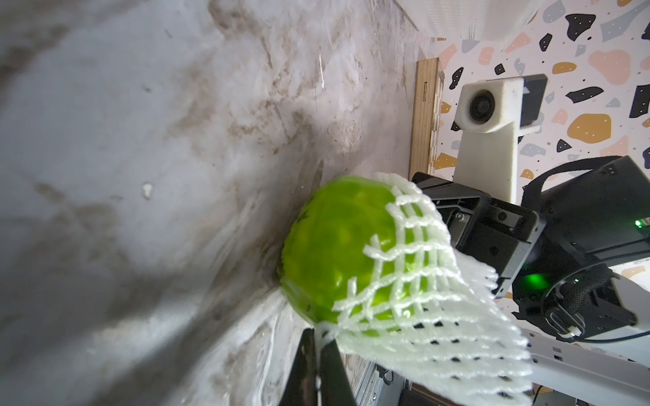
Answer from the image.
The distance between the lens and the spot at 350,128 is 17.4 cm.
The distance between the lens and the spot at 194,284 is 7.9 cm.
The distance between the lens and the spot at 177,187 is 7.0 cm.
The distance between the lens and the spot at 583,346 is 35.1 cm.
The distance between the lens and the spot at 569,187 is 18.5 cm.
